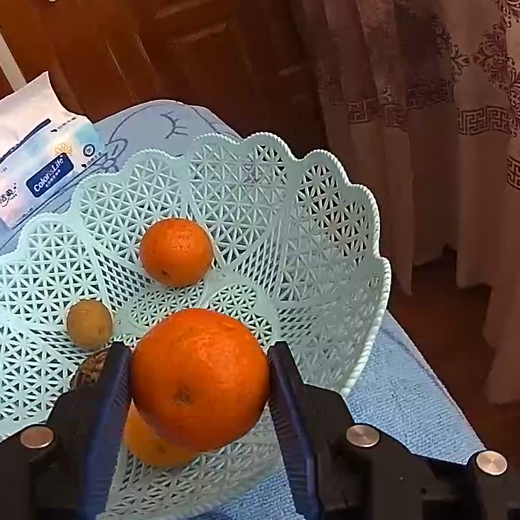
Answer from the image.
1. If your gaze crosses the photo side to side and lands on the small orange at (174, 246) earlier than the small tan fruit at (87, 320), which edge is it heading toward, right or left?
left
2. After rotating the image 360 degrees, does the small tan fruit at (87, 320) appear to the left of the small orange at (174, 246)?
yes
